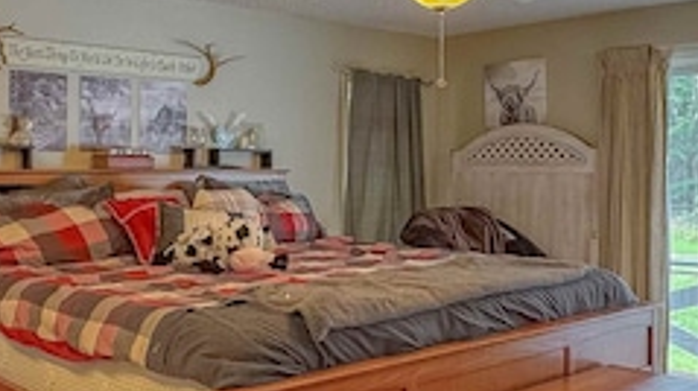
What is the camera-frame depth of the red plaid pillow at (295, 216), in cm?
423.4
